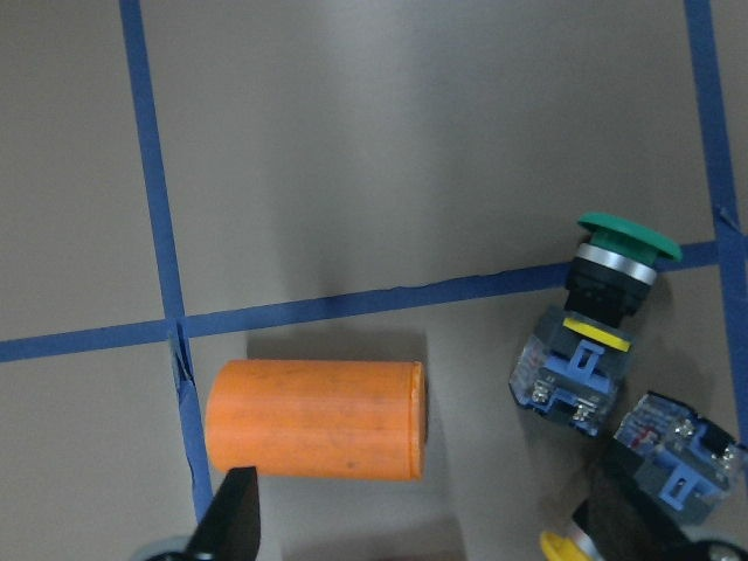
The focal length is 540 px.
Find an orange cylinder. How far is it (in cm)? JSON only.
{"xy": [286, 417], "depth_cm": 20.2}
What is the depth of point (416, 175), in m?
0.234
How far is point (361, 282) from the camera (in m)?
0.239
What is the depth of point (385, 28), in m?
0.234
